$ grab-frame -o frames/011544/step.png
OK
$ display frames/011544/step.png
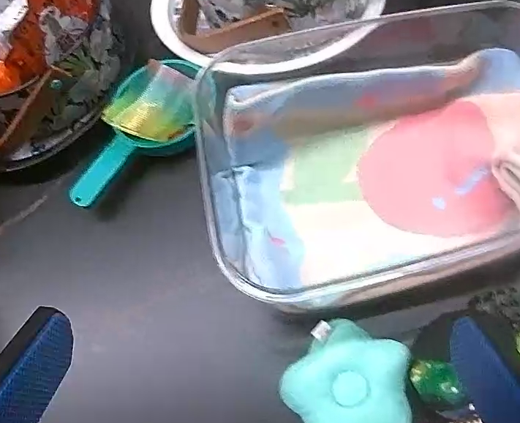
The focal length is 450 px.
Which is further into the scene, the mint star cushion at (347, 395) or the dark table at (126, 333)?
the dark table
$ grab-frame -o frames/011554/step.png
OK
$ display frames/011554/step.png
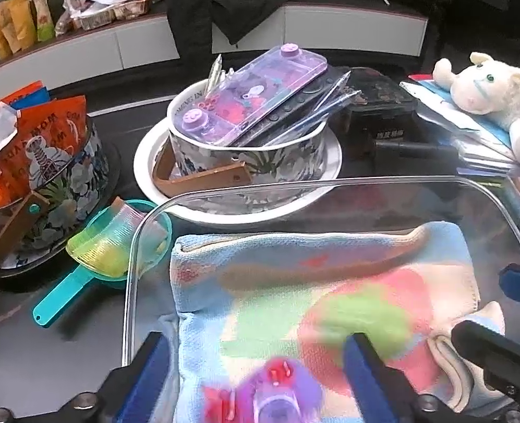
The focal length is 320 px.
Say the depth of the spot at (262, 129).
25.5 cm
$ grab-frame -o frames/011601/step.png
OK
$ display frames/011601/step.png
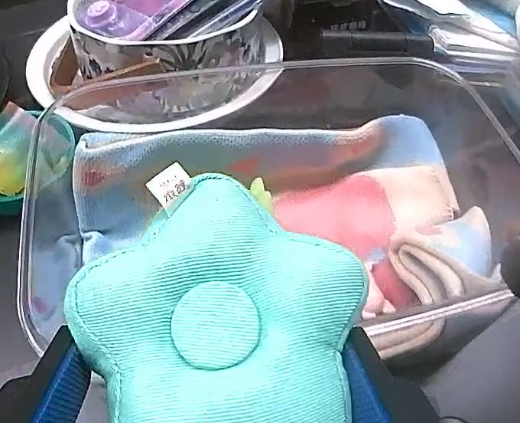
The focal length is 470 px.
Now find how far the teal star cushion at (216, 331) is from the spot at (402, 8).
37.4 cm
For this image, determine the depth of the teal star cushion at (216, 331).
10.9 cm
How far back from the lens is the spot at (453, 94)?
25.4 cm
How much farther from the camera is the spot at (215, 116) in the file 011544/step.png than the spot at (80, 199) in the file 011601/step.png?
4.4 cm
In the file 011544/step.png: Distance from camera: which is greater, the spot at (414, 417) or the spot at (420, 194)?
the spot at (420, 194)
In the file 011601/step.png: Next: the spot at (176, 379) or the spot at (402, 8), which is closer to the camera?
the spot at (176, 379)
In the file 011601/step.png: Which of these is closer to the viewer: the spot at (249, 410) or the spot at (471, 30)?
the spot at (249, 410)
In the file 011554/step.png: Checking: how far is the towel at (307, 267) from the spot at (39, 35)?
139.1 cm
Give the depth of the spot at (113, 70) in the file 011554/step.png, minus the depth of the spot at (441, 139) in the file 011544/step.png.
78.4 cm
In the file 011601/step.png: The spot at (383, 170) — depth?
27.9 cm
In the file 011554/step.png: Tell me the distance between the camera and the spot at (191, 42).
104.1 cm
